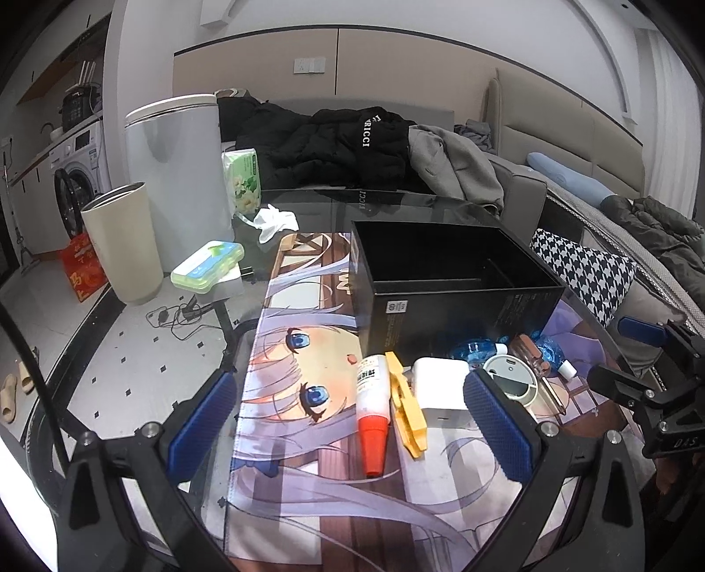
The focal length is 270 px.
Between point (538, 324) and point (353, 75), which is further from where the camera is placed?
point (353, 75)

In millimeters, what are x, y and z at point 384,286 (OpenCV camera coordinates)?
(36, -6, 293)

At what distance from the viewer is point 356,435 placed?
0.526ft

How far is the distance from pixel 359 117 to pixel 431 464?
3.276 feet

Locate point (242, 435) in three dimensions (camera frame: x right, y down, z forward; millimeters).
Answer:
(-73, 95, 152)

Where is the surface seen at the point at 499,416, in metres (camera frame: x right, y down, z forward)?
(0.052, 0.044, 0.078)

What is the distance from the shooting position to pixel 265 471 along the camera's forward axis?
0.440 feet

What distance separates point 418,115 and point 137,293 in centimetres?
147.6

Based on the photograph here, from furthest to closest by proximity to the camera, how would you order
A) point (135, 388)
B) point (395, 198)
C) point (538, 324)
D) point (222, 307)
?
point (395, 198)
point (222, 307)
point (538, 324)
point (135, 388)

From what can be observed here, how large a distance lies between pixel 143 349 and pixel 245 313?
11.5 cm

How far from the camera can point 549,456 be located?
0.050 meters

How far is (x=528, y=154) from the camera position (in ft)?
3.816

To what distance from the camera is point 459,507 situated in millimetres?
116

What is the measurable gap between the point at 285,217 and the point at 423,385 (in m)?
0.344

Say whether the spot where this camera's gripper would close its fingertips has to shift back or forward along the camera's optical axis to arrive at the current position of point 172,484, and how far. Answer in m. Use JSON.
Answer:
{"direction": "back", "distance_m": 0.087}

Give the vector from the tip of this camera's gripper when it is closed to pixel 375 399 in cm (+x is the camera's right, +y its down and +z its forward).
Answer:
(1.6, 3.3, 3.1)

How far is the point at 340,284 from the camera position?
29.5cm

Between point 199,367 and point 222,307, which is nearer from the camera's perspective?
point 199,367

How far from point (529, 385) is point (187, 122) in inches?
16.55

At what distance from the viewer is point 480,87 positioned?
1.101m

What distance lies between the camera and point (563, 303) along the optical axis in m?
0.287

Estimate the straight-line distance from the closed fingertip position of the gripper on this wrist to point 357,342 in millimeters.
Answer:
98

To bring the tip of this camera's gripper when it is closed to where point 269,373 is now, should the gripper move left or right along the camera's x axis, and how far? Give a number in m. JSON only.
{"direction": "left", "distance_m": 0.063}

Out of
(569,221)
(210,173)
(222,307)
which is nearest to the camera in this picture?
(222,307)

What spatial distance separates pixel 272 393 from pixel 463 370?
0.139 meters

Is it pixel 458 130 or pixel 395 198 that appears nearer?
pixel 395 198

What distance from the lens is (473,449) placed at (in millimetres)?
149
